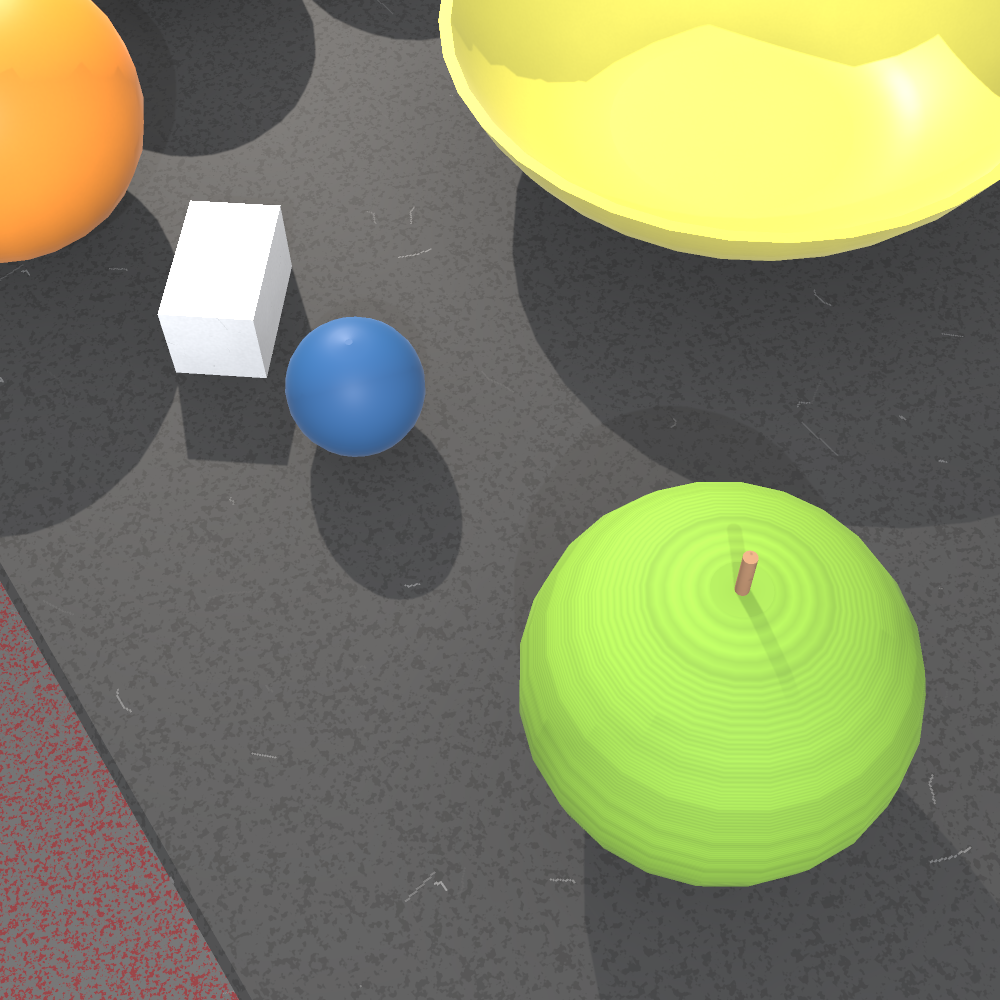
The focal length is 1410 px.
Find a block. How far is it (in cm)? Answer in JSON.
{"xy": [226, 289], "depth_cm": 33.0}
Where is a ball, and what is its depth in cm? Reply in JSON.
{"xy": [355, 386], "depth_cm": 30.5}
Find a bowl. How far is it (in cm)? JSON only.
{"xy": [739, 113], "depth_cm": 38.6}
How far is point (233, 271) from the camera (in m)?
0.333
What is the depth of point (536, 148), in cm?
36.3
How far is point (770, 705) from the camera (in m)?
0.225
